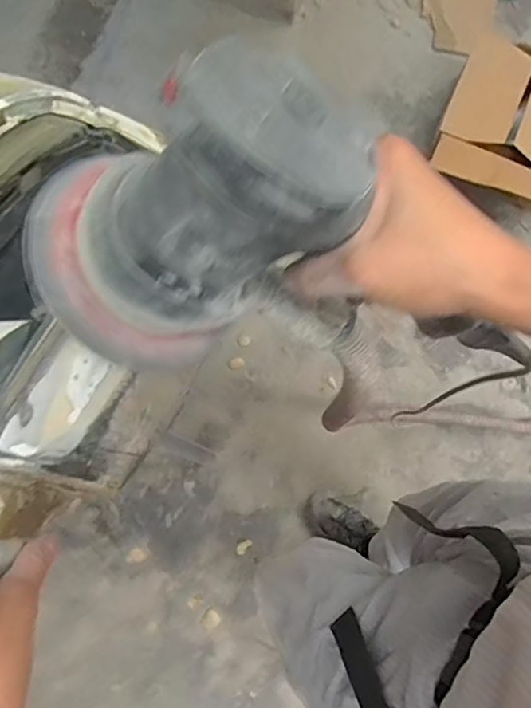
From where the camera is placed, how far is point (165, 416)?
15.62 inches

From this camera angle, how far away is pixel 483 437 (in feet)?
4.516

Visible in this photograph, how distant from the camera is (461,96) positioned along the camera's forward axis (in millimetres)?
1534

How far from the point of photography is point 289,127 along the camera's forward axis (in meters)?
0.216

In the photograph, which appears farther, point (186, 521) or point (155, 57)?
point (155, 57)

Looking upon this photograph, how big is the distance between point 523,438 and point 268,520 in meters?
0.660

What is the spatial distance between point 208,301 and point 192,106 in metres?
0.132

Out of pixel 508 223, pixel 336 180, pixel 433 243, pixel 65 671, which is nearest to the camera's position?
pixel 336 180

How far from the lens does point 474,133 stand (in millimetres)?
1526

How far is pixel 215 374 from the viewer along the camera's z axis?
135.9 centimetres

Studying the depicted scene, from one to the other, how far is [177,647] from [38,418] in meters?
1.185

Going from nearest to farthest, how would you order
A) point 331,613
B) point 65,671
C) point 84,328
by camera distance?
1. point 84,328
2. point 331,613
3. point 65,671

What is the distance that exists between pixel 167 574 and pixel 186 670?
8.51 inches

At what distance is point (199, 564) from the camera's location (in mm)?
1324

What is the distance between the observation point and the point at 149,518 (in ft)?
4.434

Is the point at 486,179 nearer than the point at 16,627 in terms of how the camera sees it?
No

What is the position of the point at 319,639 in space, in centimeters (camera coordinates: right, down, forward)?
(5.8, 30.6, 59.1)

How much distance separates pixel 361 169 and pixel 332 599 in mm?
559

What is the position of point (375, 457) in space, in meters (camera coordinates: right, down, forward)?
(0.274, 0.256, 1.367)

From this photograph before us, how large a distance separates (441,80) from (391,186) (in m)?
1.536

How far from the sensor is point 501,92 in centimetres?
146.5

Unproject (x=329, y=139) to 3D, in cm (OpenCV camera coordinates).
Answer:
(2.7, -8.9, 22.9)

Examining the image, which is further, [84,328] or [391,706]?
[391,706]
